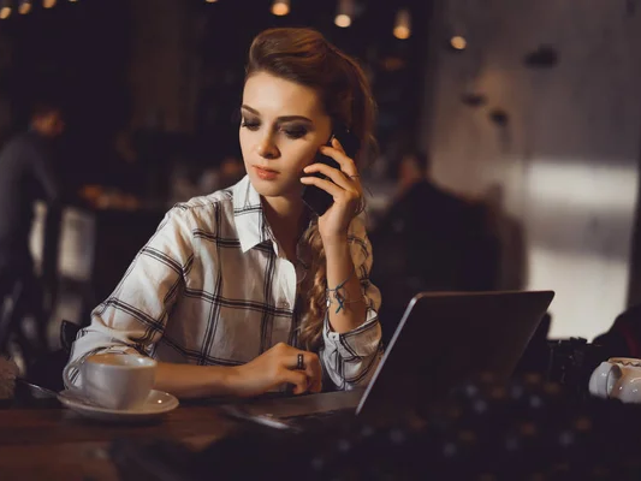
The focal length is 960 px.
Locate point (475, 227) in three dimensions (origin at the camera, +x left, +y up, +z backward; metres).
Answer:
(-1.16, 0.09, -7.18)

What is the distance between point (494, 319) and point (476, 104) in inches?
252

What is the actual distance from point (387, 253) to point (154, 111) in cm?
476

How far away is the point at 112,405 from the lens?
1.36 meters

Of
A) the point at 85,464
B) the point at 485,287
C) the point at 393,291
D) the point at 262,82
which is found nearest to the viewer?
the point at 85,464

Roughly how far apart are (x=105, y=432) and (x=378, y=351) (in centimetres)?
76

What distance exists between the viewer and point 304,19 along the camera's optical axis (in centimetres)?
966

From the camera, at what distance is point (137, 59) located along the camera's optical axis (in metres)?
10.7

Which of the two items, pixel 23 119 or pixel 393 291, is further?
pixel 23 119

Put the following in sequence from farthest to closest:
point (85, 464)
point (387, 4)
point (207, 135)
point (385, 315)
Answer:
point (207, 135) → point (387, 4) → point (385, 315) → point (85, 464)

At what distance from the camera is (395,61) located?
26.0ft

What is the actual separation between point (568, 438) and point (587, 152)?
556 centimetres

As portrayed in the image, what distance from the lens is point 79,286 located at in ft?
23.7

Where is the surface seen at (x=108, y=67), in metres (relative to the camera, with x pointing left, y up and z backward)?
(2.33, 1.90, -10.48)

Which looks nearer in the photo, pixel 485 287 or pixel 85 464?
pixel 85 464

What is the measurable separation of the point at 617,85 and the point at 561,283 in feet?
4.69

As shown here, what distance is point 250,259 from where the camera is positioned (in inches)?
78.1

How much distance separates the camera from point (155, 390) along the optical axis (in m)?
1.54

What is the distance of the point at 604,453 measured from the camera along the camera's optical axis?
3.41 feet

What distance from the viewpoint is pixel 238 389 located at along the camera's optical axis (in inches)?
63.9

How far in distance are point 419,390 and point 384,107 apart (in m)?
7.66

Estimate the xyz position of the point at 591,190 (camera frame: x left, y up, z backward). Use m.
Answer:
(-1.78, 0.33, -6.29)

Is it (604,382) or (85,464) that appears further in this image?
(604,382)
